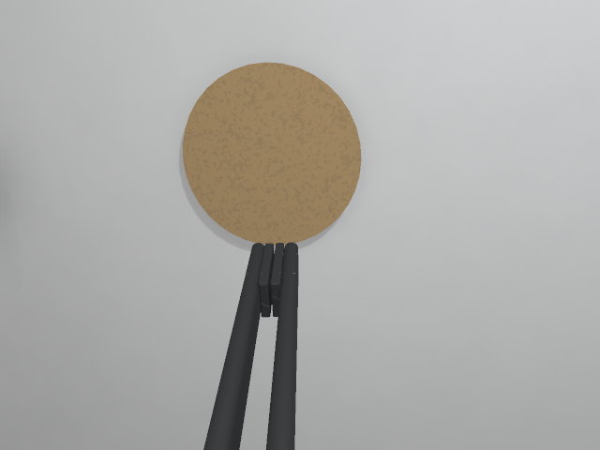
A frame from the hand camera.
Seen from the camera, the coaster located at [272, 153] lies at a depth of 215 mm.
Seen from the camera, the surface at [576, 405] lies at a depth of 245 mm.
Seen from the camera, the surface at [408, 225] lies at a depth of 222 mm.
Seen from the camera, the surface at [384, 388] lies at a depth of 260 mm.
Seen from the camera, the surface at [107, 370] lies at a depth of 286 mm.
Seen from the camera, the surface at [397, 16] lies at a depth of 189 mm.
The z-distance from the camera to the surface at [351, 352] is 254 mm.
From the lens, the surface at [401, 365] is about 252 mm away.
